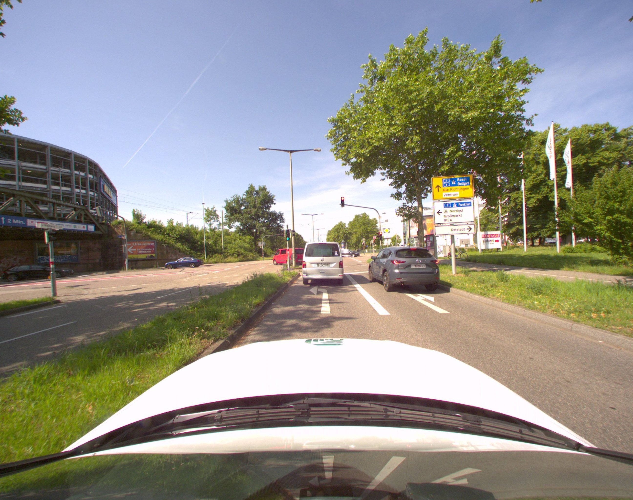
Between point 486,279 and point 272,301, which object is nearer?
point 272,301

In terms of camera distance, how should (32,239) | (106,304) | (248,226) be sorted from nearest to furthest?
(106,304) < (32,239) < (248,226)

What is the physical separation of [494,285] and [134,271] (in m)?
34.0

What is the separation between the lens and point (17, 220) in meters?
23.6

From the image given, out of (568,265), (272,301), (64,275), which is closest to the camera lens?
(272,301)

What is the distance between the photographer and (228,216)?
70.5 metres

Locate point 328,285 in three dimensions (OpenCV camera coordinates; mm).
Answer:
(337, 1587, 10265)

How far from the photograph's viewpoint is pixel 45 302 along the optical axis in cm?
915

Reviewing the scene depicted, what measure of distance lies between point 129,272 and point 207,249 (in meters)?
15.5

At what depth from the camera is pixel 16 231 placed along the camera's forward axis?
2734 centimetres

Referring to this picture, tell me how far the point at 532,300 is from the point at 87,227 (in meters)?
43.0

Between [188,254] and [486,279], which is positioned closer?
[486,279]

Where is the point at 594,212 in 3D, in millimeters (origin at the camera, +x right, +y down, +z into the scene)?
(13451, -1750, 11661)

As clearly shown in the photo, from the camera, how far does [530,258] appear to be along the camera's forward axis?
709 inches

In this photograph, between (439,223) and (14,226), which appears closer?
(439,223)

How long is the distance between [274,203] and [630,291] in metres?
71.6

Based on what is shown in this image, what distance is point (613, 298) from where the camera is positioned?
5522mm

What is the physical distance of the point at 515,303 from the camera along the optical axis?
585 cm

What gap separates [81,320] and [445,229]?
13.9 m

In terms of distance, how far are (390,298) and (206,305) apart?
17.4 feet

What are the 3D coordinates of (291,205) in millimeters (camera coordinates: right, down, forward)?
(-2502, -3646, 20333)

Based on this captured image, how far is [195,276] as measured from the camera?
1946 centimetres

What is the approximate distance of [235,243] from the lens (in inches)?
2283
